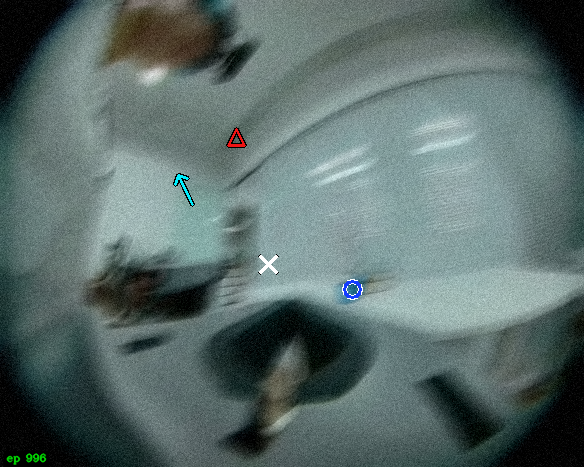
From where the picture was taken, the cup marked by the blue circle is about 0.40 meters away.
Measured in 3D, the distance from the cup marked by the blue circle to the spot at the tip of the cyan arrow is 2.62 meters.
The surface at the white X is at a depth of 1.36 meters.
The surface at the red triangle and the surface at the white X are 2.66 meters apart.
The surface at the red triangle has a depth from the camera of 2.40 meters.
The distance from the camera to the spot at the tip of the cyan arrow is 1.71 meters.
